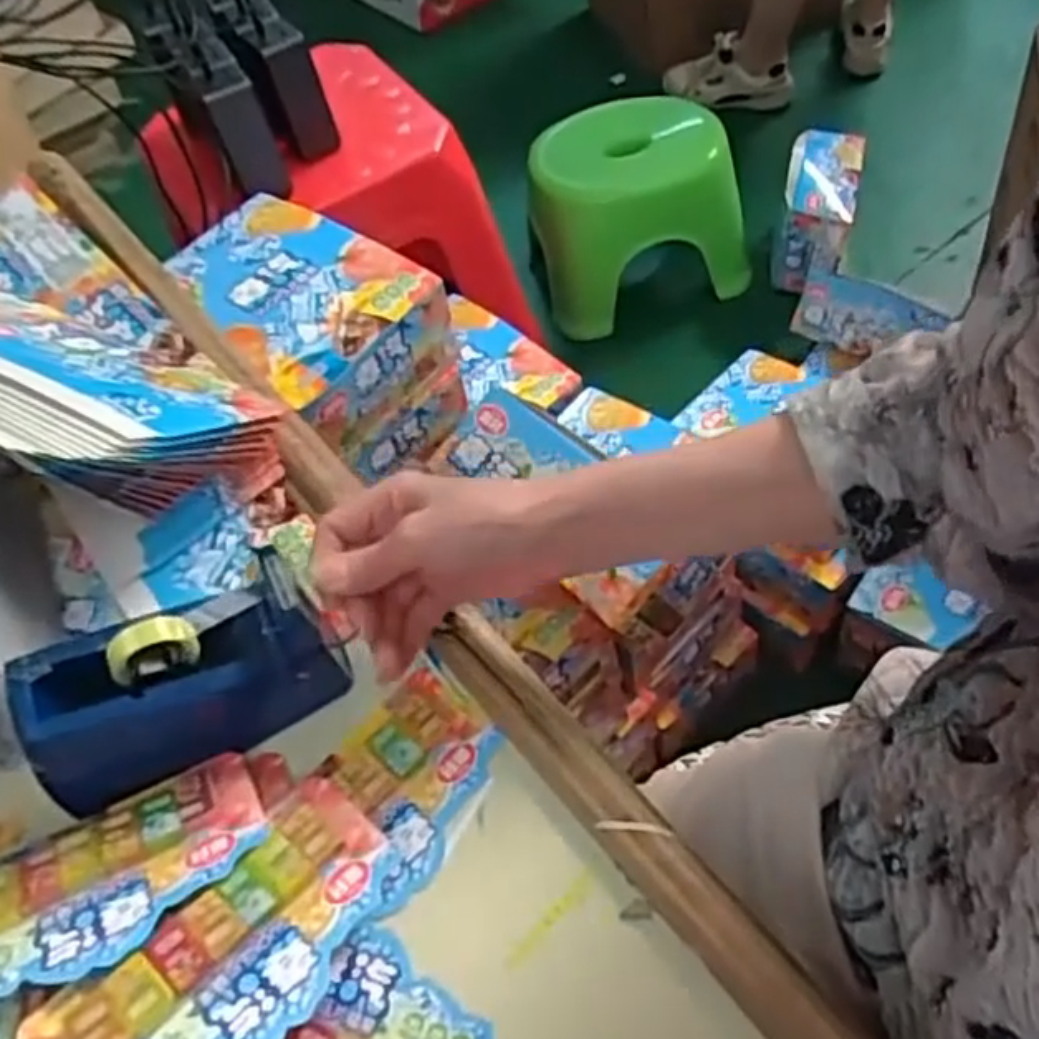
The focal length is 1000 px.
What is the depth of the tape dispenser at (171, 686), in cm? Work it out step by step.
Opposite edges: (22, 755), (321, 624)
Physical size ~ 15.2 cm
Apparent size = sqrt((321 - 22)**2 + (755 - 624)**2) = 326 px
Depth = focal length * physical size / apparent size = 1000 * 15.2 / 326 = 46.6 cm
